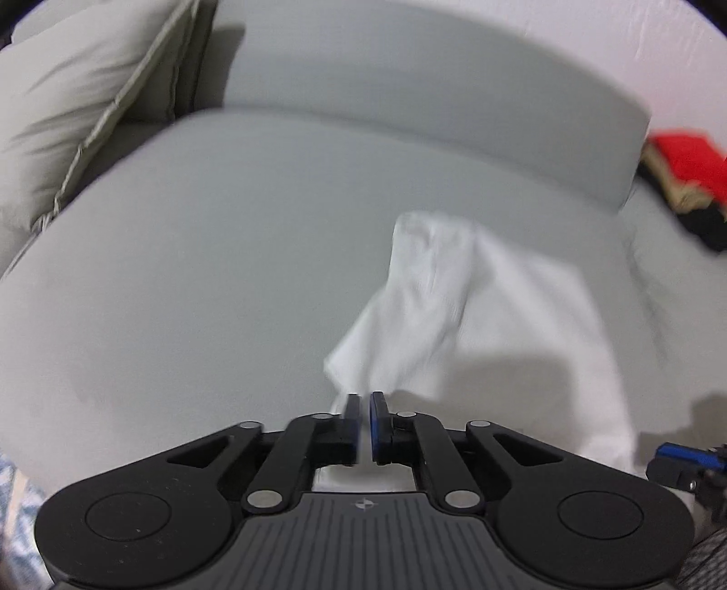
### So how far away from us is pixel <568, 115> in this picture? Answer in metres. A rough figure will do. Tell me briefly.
Relative to the camera, pixel <568, 115> sits at a depth of 0.42 m.

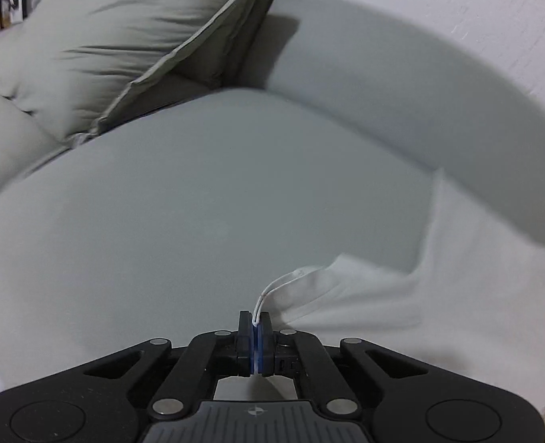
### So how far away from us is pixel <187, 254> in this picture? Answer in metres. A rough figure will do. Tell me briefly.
Relative to the camera, pixel <187, 254> sits at a depth of 0.20 m.

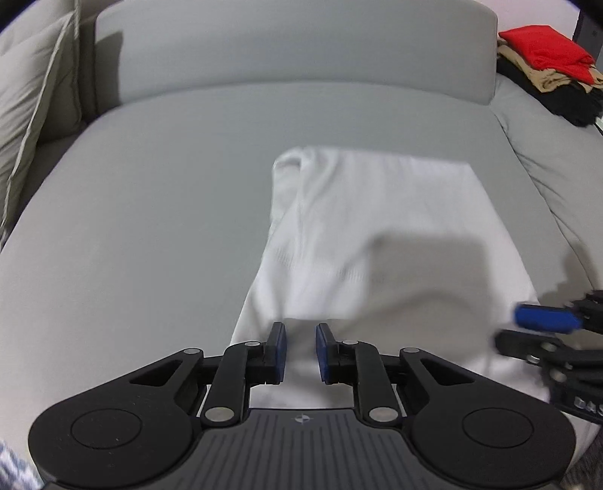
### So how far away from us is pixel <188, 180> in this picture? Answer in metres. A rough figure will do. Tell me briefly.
Relative to the camera, pixel <188, 180> sits at a depth of 0.24 m.

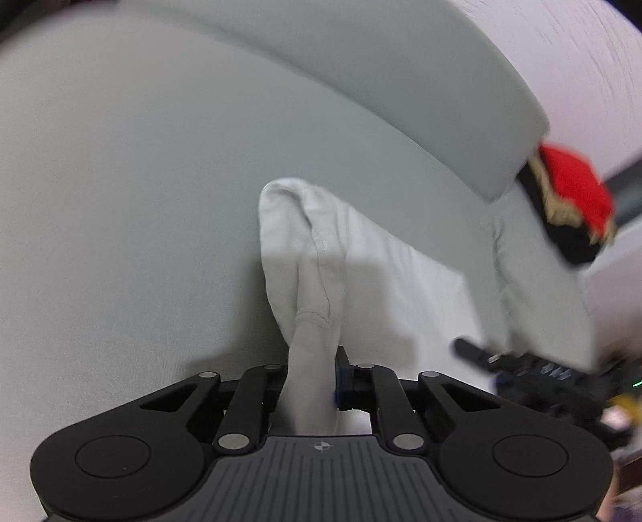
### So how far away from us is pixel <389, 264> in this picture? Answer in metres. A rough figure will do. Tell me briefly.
Relative to the camera, pixel <389, 264> sits at a depth of 0.20 m.

